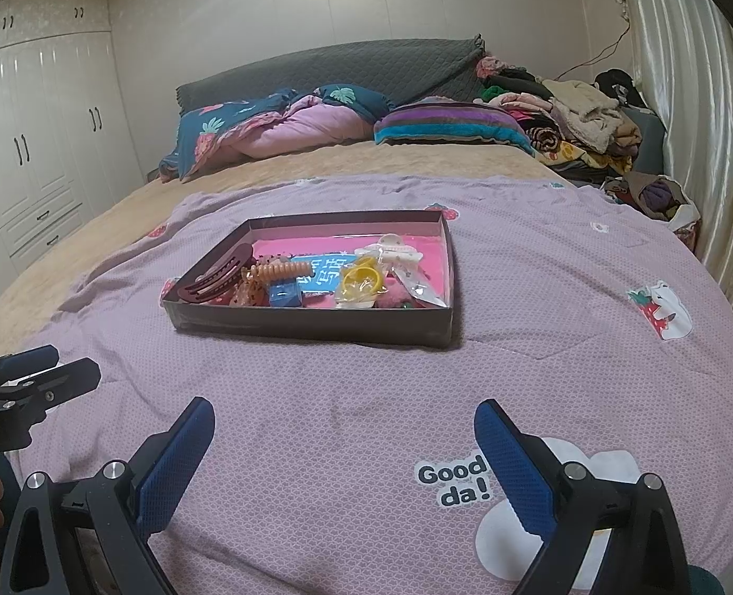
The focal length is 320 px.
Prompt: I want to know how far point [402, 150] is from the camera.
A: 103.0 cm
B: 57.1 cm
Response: A

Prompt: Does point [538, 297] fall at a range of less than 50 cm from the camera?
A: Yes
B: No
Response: A

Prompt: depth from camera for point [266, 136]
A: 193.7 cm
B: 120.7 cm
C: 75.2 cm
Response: B

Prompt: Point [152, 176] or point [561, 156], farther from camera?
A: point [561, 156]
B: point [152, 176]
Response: B

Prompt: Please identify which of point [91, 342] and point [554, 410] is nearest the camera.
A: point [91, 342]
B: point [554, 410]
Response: B

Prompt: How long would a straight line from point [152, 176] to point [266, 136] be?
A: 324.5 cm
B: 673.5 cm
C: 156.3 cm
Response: C

